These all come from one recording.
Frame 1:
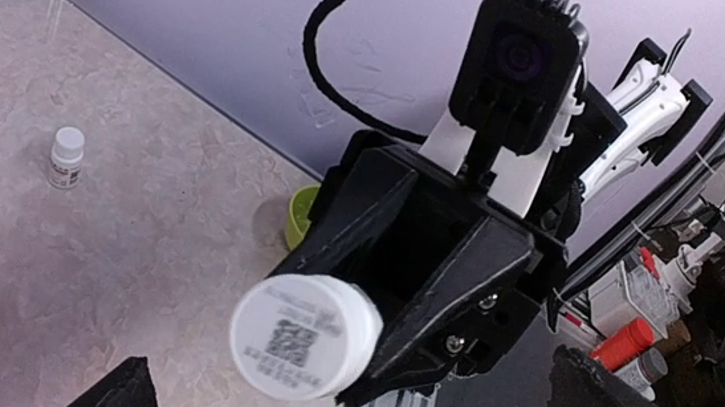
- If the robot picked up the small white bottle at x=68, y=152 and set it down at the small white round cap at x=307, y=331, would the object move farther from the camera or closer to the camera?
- closer
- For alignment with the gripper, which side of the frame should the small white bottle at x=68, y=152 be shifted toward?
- right
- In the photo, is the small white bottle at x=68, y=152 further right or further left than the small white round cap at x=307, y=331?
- left
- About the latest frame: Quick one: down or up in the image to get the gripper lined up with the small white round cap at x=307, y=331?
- up
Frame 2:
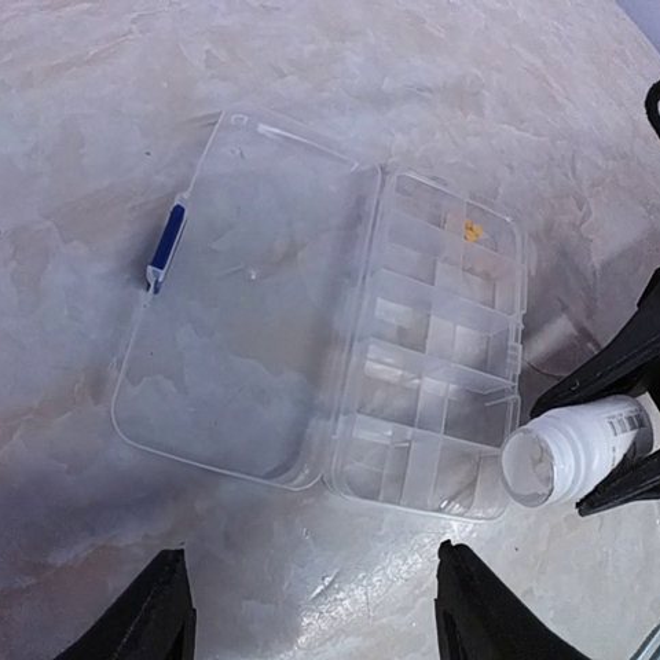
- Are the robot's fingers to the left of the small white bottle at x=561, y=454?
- yes
